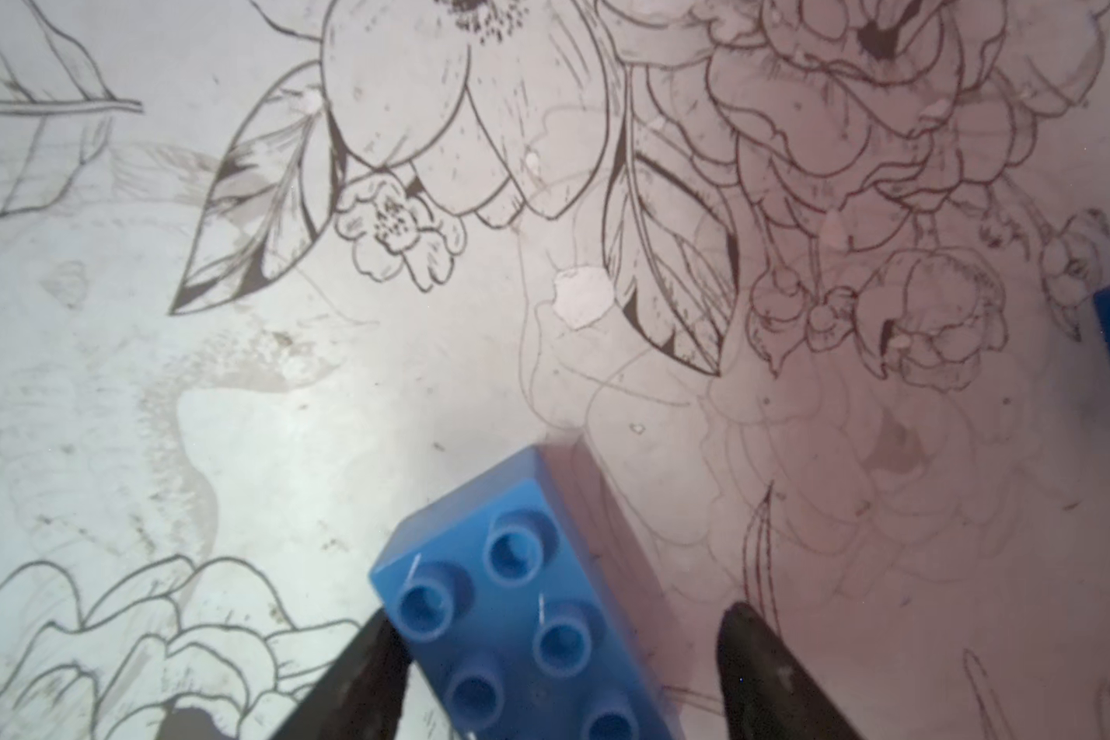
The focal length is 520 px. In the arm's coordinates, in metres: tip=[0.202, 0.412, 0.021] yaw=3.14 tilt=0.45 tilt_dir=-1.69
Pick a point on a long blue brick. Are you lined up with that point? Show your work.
Long blue brick: pixel (540, 657)
Spot straight below the gripper: (568, 636)
Gap right in the picture ≈ -0.005 m
Gap up in the picture ≈ 0.007 m, ignoring height (the point only appears below the landing spot because of the viewpoint)
Picture right, in the arm's axes = (cos(yaw), sin(yaw)) = (cos(3.14), sin(3.14)) = (-1.000, 0.002)
Picture up, in the arm's axes = (-sin(yaw), cos(yaw)) = (-0.002, -1.000)
Move = gap right × picture right + gap up × picture up = -0.005 × (-1.000, 0.002) + 0.007 × (-0.002, -1.000) = (0.005, -0.007) m
Target = tip + move = (0.202, 0.412) + (0.005, -0.007) = (0.207, 0.405) m
Length of the move = √(0.005² + (-0.007)²) = 0.009 m
Lined up (within 0.02 m)? 0.009 < 0.02, so yes
